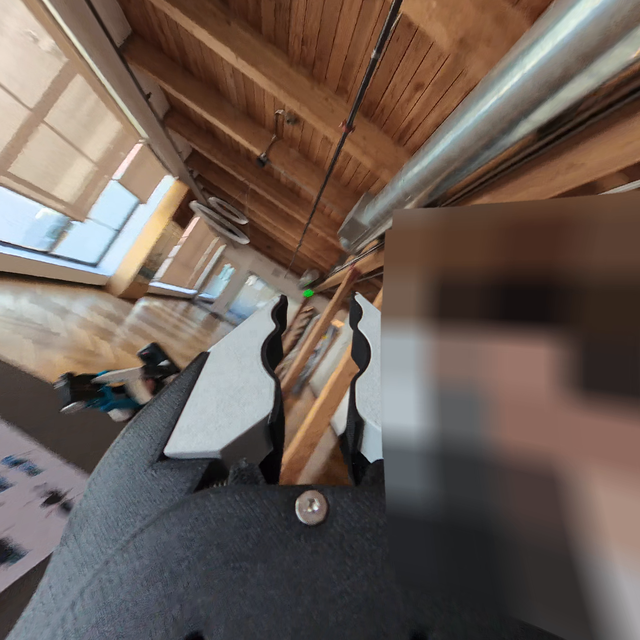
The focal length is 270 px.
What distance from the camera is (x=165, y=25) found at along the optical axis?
2871 millimetres

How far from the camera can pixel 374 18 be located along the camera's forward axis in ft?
5.851

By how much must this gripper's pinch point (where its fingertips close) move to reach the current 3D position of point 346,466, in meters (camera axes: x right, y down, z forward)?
(0.380, 2.117, 3.691)

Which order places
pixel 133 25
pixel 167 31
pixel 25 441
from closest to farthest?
pixel 25 441 → pixel 167 31 → pixel 133 25

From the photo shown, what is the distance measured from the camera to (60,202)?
3.786 metres

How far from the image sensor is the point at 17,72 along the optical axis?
2.623 meters

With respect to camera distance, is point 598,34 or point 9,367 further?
point 598,34

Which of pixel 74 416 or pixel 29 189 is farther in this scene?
pixel 29 189

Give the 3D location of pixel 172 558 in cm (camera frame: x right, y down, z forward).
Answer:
(-2.4, 3.9, 4.4)

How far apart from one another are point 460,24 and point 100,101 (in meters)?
4.314

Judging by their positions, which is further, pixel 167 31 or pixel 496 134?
pixel 167 31

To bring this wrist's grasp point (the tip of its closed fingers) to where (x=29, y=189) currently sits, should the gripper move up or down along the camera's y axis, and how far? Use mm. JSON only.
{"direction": "up", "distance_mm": 1614}

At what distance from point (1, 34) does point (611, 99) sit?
180.11 inches

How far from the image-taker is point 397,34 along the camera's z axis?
70.35 inches

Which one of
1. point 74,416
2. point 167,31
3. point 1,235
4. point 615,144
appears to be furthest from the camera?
point 1,235

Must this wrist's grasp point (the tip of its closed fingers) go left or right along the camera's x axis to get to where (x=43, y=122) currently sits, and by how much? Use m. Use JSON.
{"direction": "left", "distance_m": 3.140}

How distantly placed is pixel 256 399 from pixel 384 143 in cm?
306.7

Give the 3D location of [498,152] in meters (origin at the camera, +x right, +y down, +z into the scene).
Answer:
(0.956, -0.897, 1.438)

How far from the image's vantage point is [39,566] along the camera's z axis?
0.308 meters

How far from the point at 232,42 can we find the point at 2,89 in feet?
7.715

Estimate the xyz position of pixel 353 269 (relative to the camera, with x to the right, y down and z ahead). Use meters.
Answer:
(0.621, -0.933, 4.926)

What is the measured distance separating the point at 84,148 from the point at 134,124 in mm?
833

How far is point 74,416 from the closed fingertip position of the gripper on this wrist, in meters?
0.657

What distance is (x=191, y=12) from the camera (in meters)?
2.225

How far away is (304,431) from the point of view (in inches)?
101.78

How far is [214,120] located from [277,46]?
149.2cm

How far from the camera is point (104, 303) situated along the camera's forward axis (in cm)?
471.1
